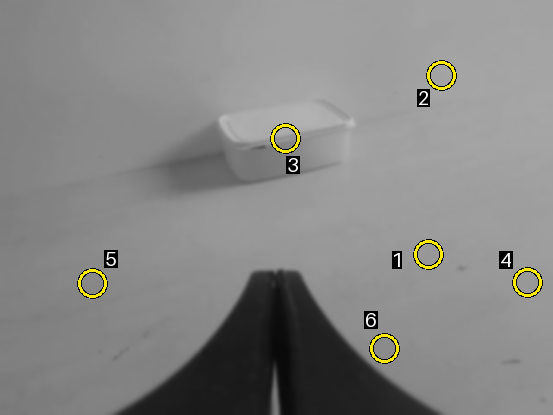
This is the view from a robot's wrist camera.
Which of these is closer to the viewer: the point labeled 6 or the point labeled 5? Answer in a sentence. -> Between the point labeled 6 and the point labeled 5, the one closer to the camera is the point labeled 6.
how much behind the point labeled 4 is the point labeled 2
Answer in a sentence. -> The difference in camera distance, the point labeled 2 minus the point labeled 4, is 37.6 cm.
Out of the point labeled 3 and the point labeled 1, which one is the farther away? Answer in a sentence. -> In this photo, of the point labeled 3 and the point labeled 1, the more distant one is the point labeled 3.
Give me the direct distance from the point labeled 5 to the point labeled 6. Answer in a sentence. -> Measured in 3D, the distance from the point labeled 5 to the point labeled 6 is 29.1 cm.
